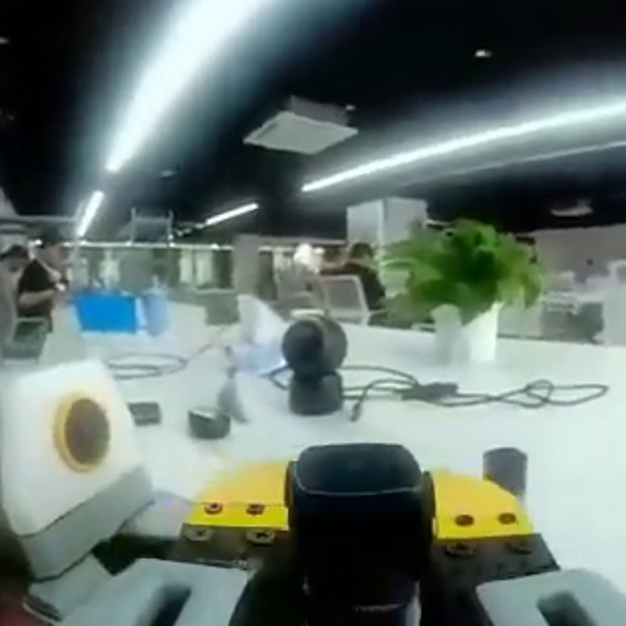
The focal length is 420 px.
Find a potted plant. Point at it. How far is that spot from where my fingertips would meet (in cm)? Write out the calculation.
Where the fingertips would meet: at (412, 438), depth ~ 12.8 cm
Potted plant: at (466, 269), depth ~ 83.2 cm
Forward = object depth - fingertip depth = 83.2 - 12.8 = 70.4 cm
Right of the fingertips ~ 16.6 cm
Down from the fingertips ~ -5.0 cm
Total distance = sqrt(forward**2 + right**2 + down**2) = sqrt(70.4**2 + 16.6**2 + (-5.0)**2) = 72.5 cm
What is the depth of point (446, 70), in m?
3.025
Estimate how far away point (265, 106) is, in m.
3.535
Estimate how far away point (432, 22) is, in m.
2.436
